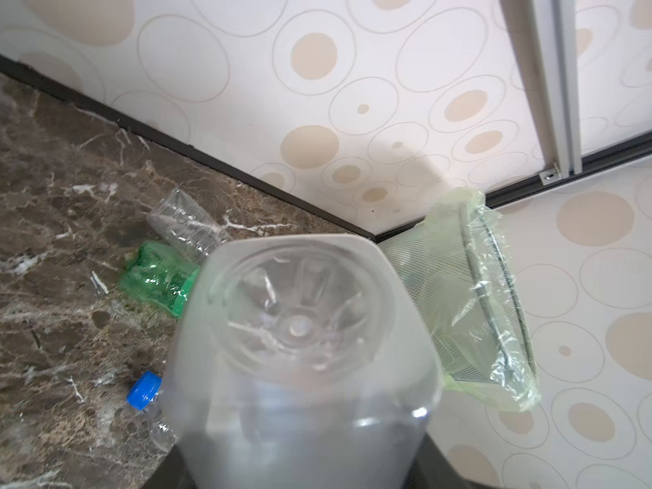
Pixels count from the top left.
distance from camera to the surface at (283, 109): 16in.
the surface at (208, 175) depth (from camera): 16in.
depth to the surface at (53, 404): 9in.
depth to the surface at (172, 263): 11in.
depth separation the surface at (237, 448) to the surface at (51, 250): 7in.
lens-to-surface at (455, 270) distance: 14in.
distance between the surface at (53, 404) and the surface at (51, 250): 5in.
